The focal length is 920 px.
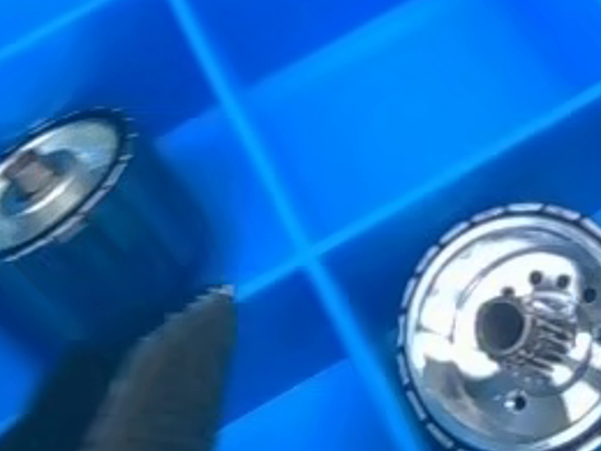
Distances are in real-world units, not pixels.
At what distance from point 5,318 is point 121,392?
75mm

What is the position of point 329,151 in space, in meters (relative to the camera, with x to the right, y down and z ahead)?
(0.005, -0.013, 0.158)

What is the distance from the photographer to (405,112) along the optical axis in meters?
0.158

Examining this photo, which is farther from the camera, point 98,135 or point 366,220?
point 98,135

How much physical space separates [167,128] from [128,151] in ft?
0.091

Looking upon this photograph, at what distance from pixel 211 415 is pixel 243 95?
0.272ft

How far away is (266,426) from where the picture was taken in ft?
0.459

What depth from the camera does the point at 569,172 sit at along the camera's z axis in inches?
4.98

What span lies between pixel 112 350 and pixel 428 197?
0.051m

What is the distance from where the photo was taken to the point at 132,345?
81 millimetres

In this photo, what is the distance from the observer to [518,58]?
15.6 cm

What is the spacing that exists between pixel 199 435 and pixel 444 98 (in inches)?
3.35

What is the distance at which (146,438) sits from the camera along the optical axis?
7.8 centimetres

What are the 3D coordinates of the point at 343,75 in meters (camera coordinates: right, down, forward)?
(0.008, -0.027, 0.164)

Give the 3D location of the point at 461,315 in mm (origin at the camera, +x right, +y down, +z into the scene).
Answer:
(22, 12, 120)

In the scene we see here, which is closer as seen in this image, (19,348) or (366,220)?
(366,220)

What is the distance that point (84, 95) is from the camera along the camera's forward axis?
0.154m

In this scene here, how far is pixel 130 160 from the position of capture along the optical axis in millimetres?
140

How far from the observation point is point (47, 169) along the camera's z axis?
5.71 inches
